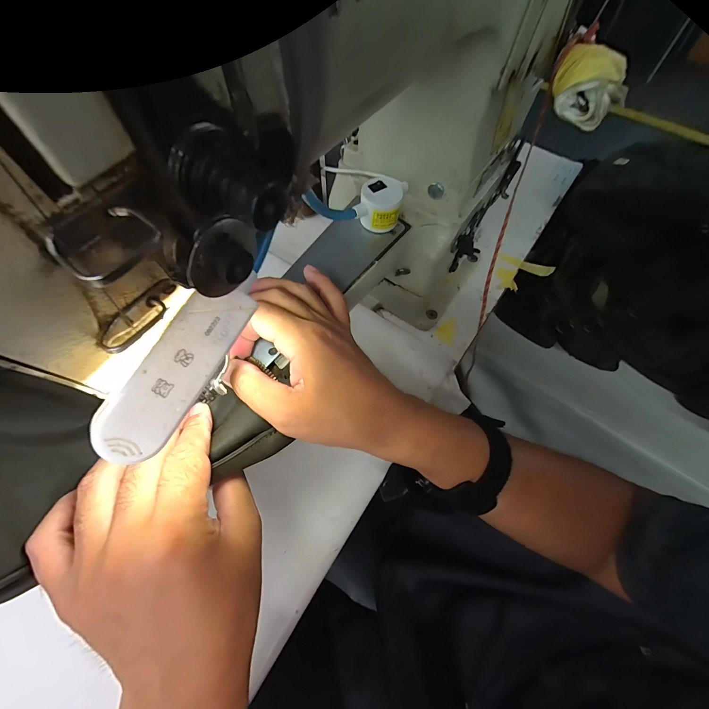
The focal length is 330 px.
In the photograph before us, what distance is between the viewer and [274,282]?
25.1 cm

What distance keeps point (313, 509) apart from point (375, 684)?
8.46 inches

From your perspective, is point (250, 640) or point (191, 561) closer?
point (191, 561)

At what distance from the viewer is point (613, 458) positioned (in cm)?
65.5

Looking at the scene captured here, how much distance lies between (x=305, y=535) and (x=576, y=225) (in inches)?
23.34

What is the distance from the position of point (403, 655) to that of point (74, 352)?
0.466 m

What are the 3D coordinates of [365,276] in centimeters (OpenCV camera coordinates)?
(1.0, -6.8, 28.7)

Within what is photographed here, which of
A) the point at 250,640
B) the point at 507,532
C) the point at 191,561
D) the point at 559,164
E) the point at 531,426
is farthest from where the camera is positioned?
the point at 531,426

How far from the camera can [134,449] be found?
0.376 feet

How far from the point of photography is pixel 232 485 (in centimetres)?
20.5

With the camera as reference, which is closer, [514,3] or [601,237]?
[514,3]

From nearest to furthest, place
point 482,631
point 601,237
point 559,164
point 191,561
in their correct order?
point 191,561 → point 482,631 → point 601,237 → point 559,164

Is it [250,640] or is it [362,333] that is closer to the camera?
[250,640]

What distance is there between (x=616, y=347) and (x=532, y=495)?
1.676 feet

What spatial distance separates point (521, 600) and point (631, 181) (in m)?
0.574

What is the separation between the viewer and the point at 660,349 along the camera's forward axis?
1.784ft

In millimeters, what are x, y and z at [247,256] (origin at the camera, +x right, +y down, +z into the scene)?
(-37, -34, 114)

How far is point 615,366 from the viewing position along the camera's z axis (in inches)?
24.75

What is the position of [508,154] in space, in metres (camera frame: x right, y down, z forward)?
(0.158, -0.205, 0.334)

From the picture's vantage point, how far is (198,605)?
0.149 m

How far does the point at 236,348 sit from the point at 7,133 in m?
0.174

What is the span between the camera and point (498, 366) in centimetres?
67.4

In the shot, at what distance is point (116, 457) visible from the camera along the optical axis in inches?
4.39
